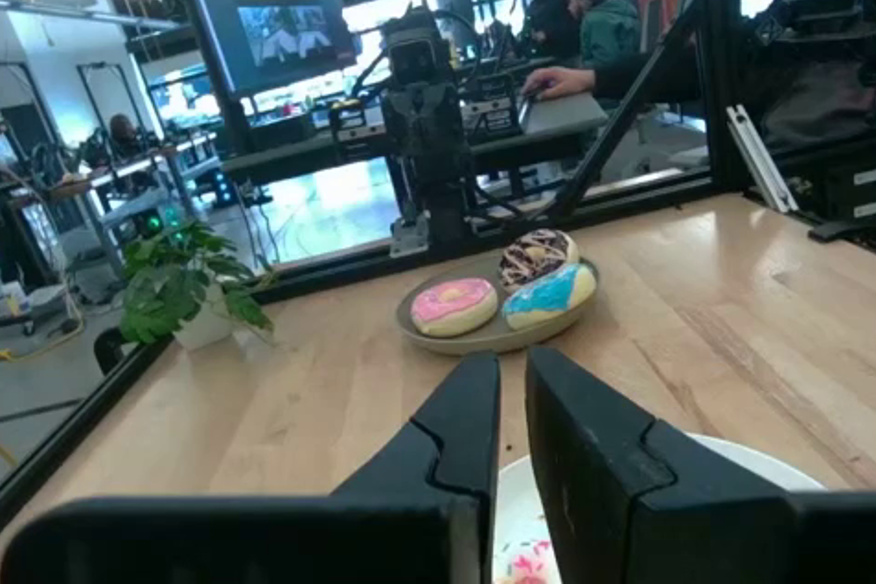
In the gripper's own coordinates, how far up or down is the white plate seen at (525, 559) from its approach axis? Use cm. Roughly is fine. down: 18 centimeters
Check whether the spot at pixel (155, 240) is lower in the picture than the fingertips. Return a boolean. false
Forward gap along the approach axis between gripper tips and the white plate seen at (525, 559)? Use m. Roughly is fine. 0.13 meters
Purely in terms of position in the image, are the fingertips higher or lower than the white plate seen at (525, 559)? higher
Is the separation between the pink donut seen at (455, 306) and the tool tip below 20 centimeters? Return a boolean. false
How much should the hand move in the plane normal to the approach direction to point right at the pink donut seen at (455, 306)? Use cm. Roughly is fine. left: 1 centimeter and down: 16 centimeters
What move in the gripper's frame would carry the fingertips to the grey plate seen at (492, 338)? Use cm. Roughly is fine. right: 2 centimeters, down: 17 centimeters and forward: 34 centimeters
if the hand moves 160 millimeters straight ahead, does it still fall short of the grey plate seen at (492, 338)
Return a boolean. true
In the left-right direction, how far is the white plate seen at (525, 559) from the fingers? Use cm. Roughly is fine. right: 3 centimeters
